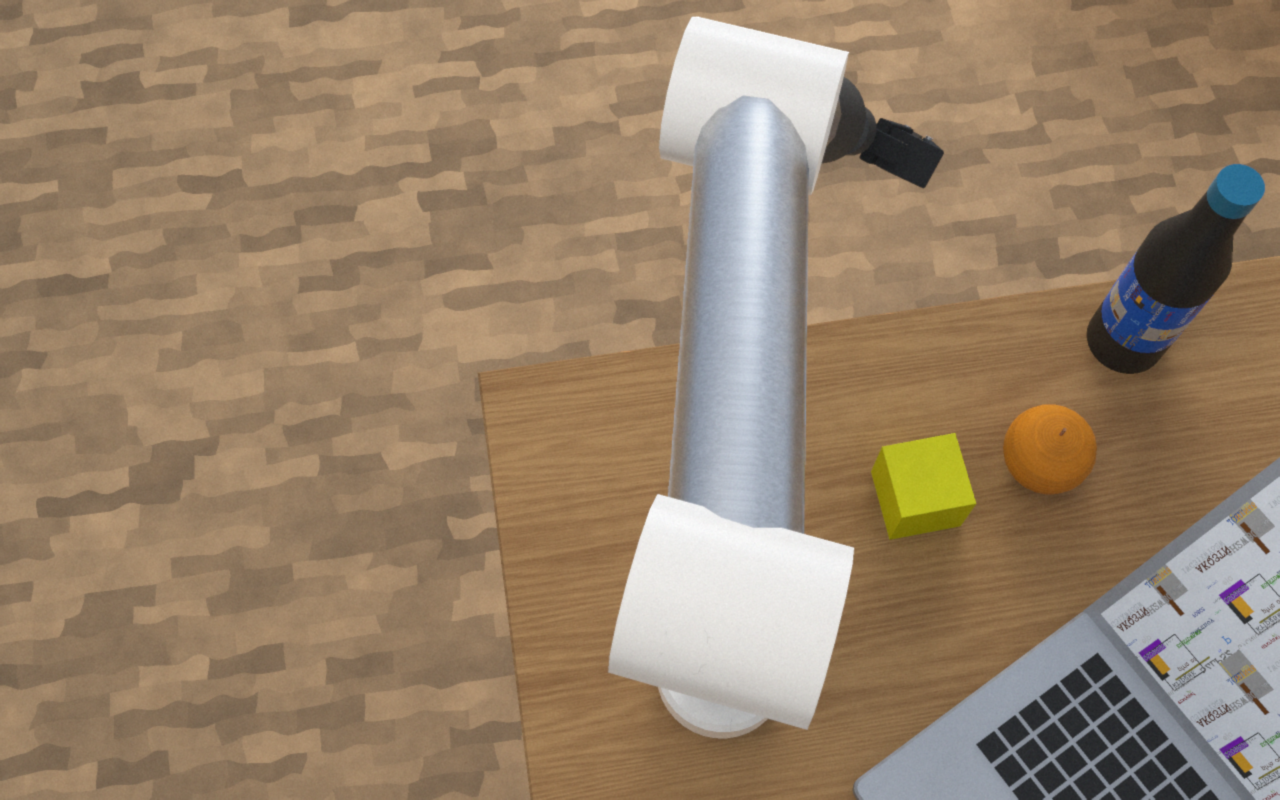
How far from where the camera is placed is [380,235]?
6.576 ft

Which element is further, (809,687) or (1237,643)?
(1237,643)

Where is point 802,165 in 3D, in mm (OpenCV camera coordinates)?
(73, -106, 636)

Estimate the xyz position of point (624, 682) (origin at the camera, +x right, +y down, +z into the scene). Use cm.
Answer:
(-1.1, 20.0, 100.0)

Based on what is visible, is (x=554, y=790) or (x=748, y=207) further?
(x=554, y=790)

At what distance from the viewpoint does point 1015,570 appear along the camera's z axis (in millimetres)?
1030

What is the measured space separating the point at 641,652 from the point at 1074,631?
23.33 inches

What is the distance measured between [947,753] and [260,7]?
1655 mm

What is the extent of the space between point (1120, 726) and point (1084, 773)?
0.140ft

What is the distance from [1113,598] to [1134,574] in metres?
0.027

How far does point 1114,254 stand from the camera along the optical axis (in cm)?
198.8

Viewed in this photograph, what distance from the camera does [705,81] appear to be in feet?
2.117

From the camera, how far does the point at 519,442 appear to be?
1069 mm

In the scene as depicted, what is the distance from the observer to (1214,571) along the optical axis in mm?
925

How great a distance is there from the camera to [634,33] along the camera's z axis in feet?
7.000

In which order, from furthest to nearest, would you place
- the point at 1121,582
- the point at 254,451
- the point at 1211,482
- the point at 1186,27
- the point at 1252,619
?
the point at 1186,27, the point at 254,451, the point at 1211,482, the point at 1121,582, the point at 1252,619

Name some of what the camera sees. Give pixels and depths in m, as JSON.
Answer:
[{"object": "bottle", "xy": [1173, 275], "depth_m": 0.955}]

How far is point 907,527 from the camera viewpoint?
1.016 metres
